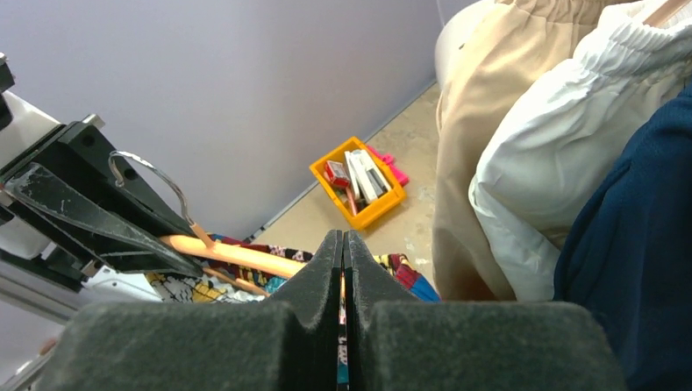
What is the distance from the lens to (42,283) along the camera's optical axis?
2.190ft

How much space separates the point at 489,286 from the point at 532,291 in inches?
2.05

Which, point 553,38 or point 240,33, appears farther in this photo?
point 240,33

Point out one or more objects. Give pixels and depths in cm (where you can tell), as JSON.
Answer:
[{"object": "hanger", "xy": [240, 256]}, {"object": "yellow bin", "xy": [359, 181], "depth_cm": 75.1}]

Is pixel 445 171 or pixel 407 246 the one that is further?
pixel 407 246

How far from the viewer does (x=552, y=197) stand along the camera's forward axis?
0.893 ft

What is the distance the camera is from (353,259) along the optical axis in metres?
0.108

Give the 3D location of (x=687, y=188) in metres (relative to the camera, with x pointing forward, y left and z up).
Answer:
(0.182, -0.165, 0.003)

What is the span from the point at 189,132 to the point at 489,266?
594mm

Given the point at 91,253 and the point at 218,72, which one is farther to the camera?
the point at 218,72

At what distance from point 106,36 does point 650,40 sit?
26.76 inches

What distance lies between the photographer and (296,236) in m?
0.813

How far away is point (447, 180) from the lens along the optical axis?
0.291 meters

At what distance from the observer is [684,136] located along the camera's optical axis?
0.559 ft

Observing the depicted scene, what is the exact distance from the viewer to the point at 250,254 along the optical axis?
22.5cm

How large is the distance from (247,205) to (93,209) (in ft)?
2.088

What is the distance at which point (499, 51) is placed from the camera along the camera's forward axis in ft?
0.798

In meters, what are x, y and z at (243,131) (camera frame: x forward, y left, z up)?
(0.785, 0.211, 0.132)
